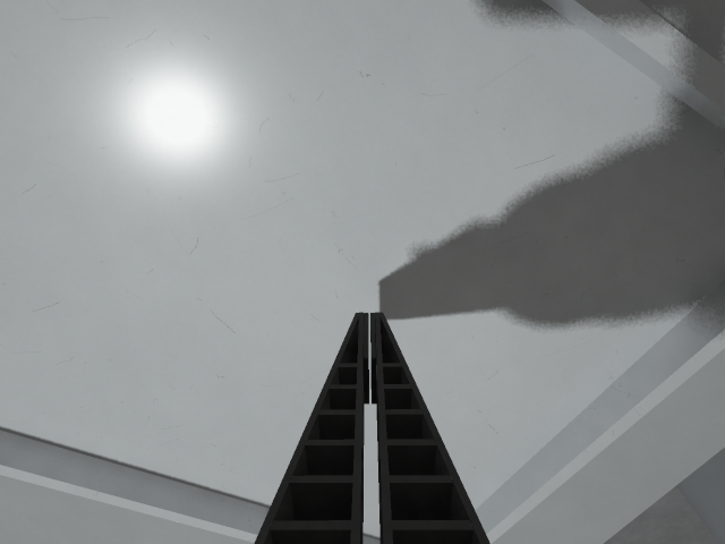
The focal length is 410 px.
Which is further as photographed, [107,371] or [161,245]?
[107,371]

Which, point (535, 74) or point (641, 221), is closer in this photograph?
point (535, 74)

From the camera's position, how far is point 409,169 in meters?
0.134

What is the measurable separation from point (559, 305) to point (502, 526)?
12.4 cm

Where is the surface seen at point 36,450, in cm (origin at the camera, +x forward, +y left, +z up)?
(19.0, 15.2, -8.3)

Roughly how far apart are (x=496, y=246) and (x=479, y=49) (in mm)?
64

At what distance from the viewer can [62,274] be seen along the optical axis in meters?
0.151

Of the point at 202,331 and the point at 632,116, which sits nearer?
the point at 632,116

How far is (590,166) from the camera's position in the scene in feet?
0.439

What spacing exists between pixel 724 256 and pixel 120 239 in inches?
8.65

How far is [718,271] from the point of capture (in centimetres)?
15.3

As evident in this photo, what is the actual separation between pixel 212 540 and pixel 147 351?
14.3 cm

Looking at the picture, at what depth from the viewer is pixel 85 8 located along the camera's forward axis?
0.112 m

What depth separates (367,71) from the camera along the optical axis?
4.72 inches

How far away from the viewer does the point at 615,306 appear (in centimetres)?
16.0

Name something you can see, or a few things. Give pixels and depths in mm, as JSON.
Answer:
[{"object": "tray", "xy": [332, 201], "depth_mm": 138}]

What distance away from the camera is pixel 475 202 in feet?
0.457

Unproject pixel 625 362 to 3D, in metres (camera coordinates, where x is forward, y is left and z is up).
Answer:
(0.174, -0.113, -0.038)
